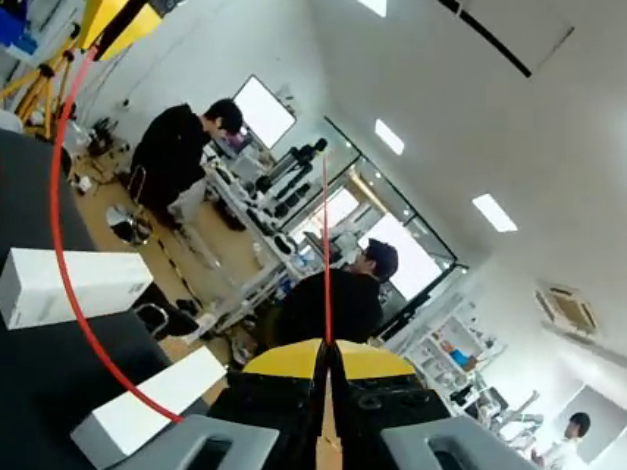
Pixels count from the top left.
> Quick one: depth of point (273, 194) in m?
4.69 metres
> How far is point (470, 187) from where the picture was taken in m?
3.47 metres
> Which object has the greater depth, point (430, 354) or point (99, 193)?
point (430, 354)
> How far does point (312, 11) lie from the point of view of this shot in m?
3.08 metres
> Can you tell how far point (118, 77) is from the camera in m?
2.03 metres
